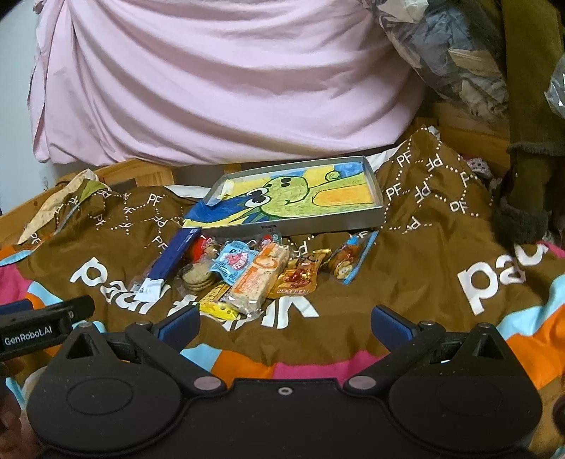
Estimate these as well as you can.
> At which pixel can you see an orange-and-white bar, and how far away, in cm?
(260, 279), 30.9 centimetres
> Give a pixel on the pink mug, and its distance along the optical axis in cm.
No pink mug in view.
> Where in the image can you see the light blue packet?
(235, 263)
